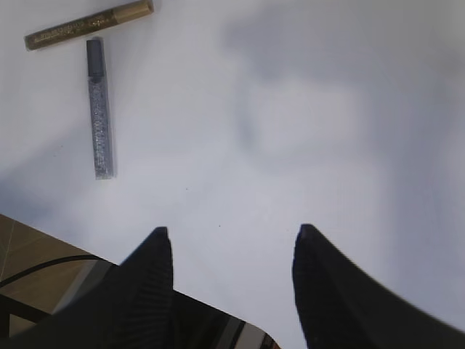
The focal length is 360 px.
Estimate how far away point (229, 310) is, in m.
0.353
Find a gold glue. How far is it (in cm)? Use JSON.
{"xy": [89, 24], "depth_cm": 32.9}
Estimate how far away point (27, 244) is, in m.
1.305
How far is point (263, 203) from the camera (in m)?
0.331
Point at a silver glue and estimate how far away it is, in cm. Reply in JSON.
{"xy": [99, 109], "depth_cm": 33.9}
